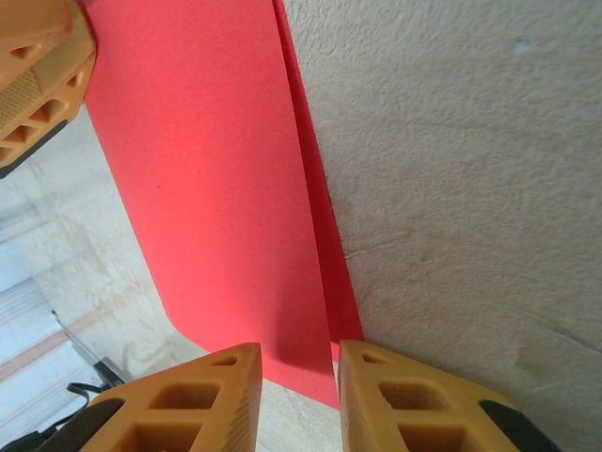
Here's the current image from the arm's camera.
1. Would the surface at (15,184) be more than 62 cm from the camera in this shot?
no
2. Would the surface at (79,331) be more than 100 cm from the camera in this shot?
no
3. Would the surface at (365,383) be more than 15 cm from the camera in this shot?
no
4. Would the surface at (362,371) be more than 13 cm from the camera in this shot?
no
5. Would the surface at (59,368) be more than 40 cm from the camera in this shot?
yes
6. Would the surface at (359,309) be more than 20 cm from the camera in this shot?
no
